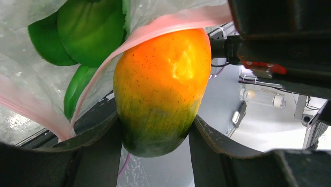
the yellow-red fruit at [160, 86] real width: 5.7cm
the yellow-red fruit at [160, 86] depth from viewpoint: 9.0cm
camera-to-zip-top bag at [27, 78] distance: 24.4cm
